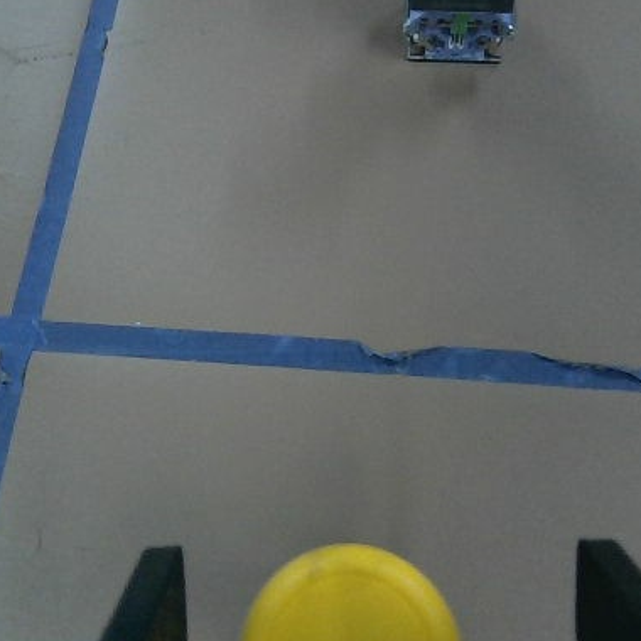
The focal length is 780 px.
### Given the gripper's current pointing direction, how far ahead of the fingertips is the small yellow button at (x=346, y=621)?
0.008 m along the approach axis.

